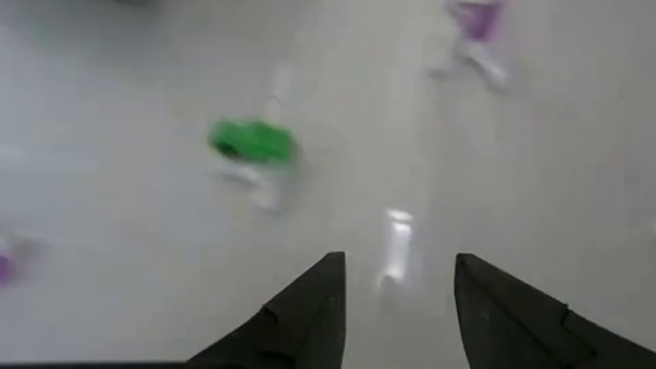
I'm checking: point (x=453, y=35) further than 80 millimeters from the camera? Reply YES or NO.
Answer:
YES
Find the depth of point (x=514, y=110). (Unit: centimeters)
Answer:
It's 19.0 centimeters away.
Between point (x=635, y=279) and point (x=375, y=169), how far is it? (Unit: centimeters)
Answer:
roughly 11.8 centimeters
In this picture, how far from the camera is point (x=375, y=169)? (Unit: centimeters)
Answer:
It's about 18.5 centimeters away.
